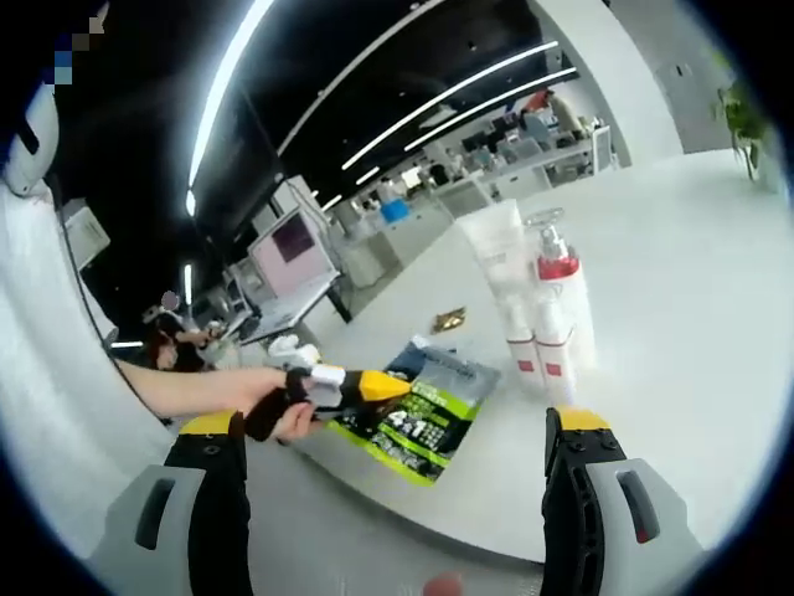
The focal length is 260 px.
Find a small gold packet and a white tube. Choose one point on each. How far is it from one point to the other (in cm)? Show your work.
Small gold packet: at (449, 319), depth ≈ 47.8 cm
White tube: at (503, 279), depth ≈ 23.0 cm
Gap across the image ≈ 5.6 cm
Depth gap = 47.8 - 23.0 = 24.8 cm
Distance = √(gap across the image² + depth gap²) = √(5.6² + 24.8²) = 25.4 cm
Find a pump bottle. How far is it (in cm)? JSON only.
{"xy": [566, 304], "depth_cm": 18.3}
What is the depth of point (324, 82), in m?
2.257
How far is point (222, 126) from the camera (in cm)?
54.2
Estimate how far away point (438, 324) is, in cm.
48.3
